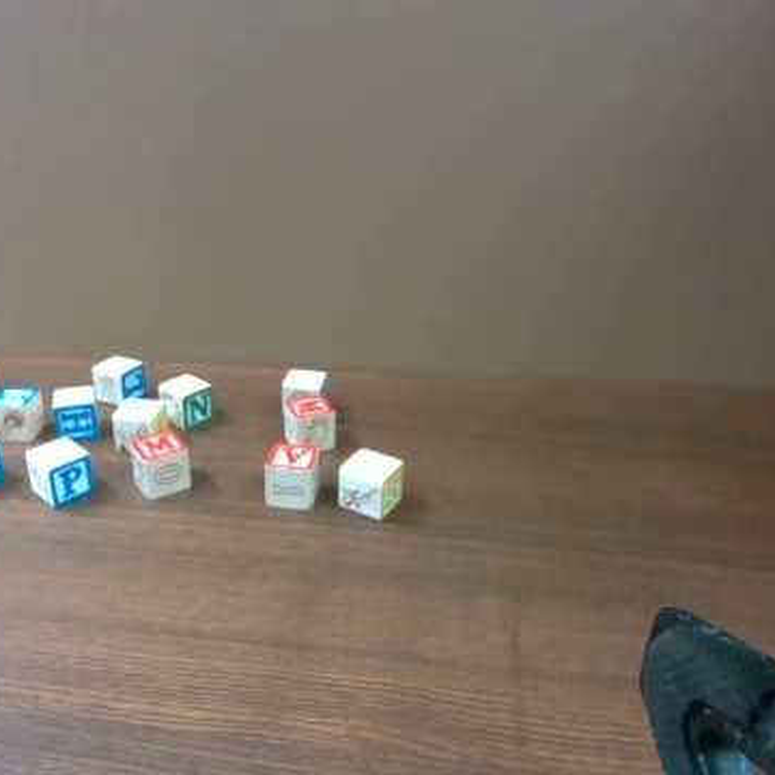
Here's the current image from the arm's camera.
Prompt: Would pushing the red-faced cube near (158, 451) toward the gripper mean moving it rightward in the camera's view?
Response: yes

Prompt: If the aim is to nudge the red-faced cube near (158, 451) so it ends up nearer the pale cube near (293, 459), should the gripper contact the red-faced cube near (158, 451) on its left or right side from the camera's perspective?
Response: left

